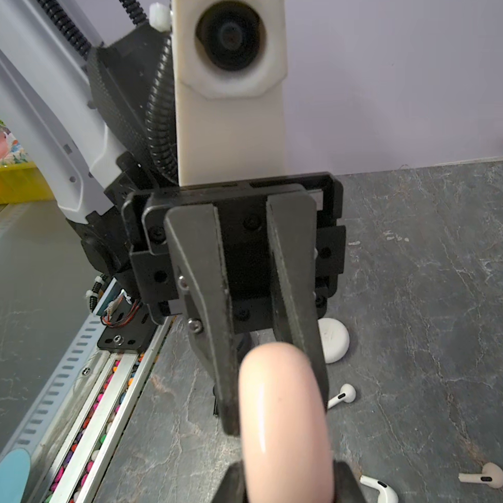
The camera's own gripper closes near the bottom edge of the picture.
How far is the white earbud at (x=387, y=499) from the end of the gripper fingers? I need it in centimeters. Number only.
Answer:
22.5
